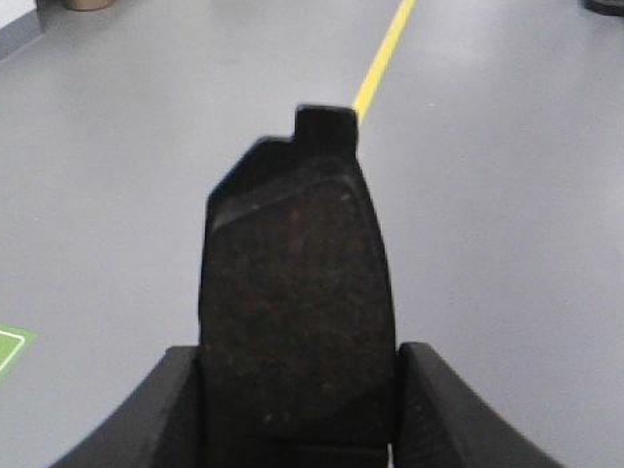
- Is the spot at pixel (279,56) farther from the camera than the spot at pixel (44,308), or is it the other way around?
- the spot at pixel (279,56)
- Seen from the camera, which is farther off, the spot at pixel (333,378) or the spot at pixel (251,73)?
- the spot at pixel (251,73)
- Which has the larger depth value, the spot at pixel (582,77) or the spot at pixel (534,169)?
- the spot at pixel (582,77)
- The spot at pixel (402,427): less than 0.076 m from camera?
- no
